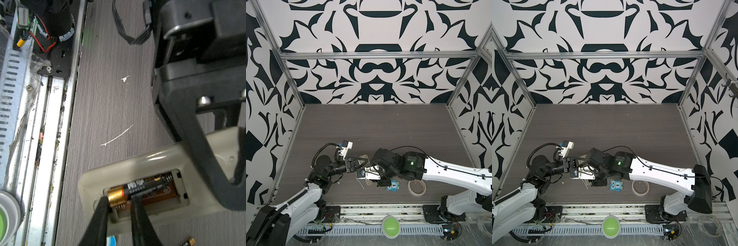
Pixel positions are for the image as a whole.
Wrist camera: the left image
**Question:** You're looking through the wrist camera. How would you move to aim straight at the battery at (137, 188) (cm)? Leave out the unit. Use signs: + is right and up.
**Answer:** (+1.3, +0.7)

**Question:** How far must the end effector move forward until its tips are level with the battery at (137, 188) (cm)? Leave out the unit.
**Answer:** 0.5

